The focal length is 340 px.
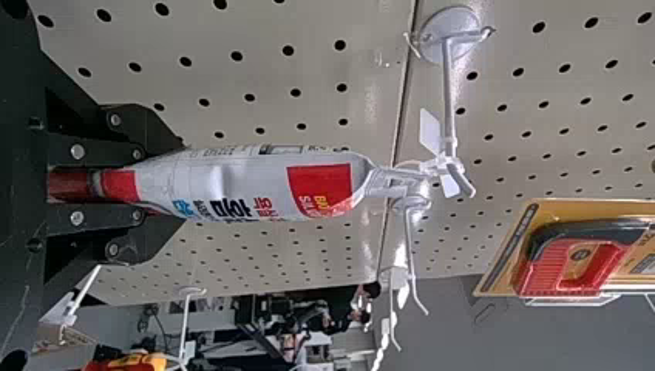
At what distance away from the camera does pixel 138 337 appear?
218.0 cm

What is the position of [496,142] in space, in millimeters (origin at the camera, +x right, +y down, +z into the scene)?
(133, -33, 262)

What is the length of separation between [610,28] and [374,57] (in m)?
0.136

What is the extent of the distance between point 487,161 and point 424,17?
5.84 inches

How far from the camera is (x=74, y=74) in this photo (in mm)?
190

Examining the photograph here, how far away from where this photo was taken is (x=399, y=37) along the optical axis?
0.613ft

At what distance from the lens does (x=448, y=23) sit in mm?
179

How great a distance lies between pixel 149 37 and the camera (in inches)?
6.94

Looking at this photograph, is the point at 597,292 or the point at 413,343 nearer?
the point at 597,292

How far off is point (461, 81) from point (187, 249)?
31.9 cm

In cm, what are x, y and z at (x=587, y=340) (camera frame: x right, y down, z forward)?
(197.3, 119.0, 251.4)

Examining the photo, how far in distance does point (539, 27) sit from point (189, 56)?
0.198 meters

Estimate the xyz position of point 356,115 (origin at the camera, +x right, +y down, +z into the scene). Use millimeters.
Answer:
(19, -48, 231)

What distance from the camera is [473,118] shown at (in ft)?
0.785

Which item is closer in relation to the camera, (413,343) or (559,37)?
(559,37)

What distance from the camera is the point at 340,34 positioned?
0.183 metres

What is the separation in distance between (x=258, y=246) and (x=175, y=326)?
240.4 cm

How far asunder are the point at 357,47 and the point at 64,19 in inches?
5.94

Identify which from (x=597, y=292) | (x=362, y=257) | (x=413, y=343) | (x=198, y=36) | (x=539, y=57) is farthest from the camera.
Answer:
(x=413, y=343)

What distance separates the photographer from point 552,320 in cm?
263.2

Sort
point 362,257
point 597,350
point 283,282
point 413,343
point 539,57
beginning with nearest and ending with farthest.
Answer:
point 539,57 < point 362,257 < point 283,282 < point 597,350 < point 413,343

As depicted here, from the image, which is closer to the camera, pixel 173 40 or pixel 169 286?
pixel 173 40

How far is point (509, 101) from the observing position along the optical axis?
8.98 inches
